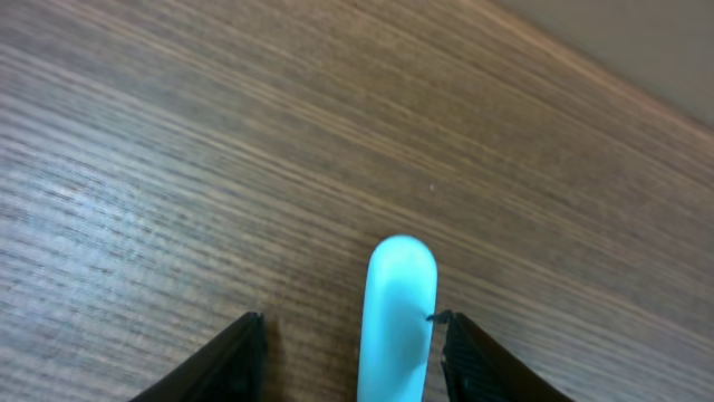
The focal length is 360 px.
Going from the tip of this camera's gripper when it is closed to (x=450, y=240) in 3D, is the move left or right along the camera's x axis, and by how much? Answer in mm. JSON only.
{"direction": "right", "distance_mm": 33}

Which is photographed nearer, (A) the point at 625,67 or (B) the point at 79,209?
(B) the point at 79,209

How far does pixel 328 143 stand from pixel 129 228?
65 mm

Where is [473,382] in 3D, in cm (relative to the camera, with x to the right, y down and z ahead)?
(2.4, 3.7, 7.4)

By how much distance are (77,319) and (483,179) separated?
13.4cm

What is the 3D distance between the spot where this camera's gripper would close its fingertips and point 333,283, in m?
0.020

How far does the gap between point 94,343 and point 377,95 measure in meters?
0.115

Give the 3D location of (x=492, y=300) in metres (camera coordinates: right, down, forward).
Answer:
(0.046, 0.034, 0.124)

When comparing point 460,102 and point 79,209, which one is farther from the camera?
point 460,102

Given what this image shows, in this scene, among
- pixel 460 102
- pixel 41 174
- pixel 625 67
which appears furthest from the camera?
pixel 625 67

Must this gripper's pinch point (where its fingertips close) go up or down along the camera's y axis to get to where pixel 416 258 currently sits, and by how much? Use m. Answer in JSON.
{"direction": "up", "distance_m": 0.018}

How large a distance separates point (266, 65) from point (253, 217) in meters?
0.054

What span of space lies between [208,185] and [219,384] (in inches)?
2.42

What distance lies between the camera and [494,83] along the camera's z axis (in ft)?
0.493

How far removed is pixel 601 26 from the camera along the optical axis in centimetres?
15.1

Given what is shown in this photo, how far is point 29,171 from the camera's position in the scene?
99 millimetres

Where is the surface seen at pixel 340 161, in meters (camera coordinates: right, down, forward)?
(-0.006, -0.014, 0.123)

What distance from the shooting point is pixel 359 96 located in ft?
0.432

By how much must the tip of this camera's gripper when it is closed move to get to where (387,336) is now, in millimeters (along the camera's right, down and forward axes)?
(9, 3, 2)

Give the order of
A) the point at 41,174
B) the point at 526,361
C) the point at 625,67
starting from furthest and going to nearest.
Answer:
the point at 625,67
the point at 526,361
the point at 41,174

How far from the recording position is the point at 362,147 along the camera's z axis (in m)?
0.127

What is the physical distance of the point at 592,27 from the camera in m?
0.153

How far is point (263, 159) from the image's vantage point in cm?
11.7

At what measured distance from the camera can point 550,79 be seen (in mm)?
159

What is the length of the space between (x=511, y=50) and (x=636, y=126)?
0.228 feet

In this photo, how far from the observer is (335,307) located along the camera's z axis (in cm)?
11.1

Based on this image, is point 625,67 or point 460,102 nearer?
point 460,102
